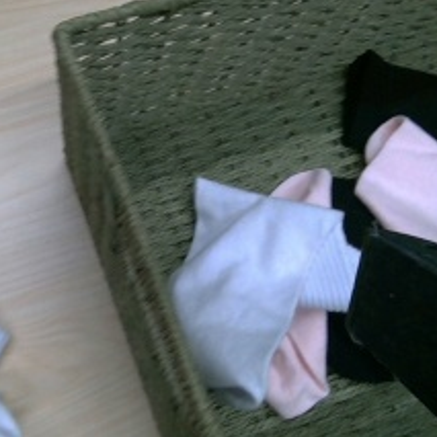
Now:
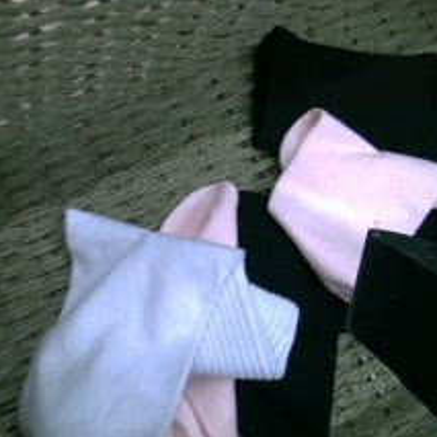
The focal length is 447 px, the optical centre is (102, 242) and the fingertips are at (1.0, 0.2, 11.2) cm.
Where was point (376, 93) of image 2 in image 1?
out of view
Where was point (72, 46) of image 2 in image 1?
[223, 51]
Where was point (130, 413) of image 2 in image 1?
[256, 318]
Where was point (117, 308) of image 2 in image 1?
[240, 250]
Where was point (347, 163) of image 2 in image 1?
[423, 160]
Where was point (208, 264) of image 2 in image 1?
[315, 220]
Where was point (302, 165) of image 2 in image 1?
[386, 159]
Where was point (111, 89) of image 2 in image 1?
[234, 90]
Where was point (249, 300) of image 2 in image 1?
[345, 250]
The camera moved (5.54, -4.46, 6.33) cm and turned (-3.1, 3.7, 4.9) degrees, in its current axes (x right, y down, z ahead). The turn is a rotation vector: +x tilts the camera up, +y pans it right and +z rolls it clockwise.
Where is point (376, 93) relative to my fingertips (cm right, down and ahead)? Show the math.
Match in image 1: out of view, so can't triangulate
Depth by eye: about 25.8 cm
Right of the camera: about 16.0 cm
Down from the camera: about -8.7 cm
From the fingertips = (right, down, depth) - fingertips = (16.0, -8.7, 25.8) - (1.0, 0.2, 11.2) = (15.0, -8.9, 14.6) cm
Between the fingers? no
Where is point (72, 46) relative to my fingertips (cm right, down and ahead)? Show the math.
Match in image 1: (223, 51)
Lens distortion: small
Corrected for the turn = (223, 51) rotated by (3.1, -3.7, -4.9) degrees = (177, 16)
Disparity in x = 177 - 72 = 105 px
Pixels from centre = 177 - 102 = 75 px
Depth = (focal length * move right - pixels from centre * move ahead) / disparity = (447 * 5.54 - 75 * 6.33) / 105 = (2476.38 - 474.75) / 105 = 2001.63 / 105 = 19.1 cm
Right of the camera = (x - centre x) * depth / focal length = (72 - 102) * 19.1 / 447 = -1.3 cm
Down from the camera = (y - centre y) * depth / focal length = (46 - 242) * 19.1 / 447 = -8.4 cm
From the fingertips = (right, down, depth) - fingertips = (-1.3, -8.4, 19.1) - (1.0, 0.2, 11.2) = (-2.3, -8.6, 7.9) cm
Between the fingers? no
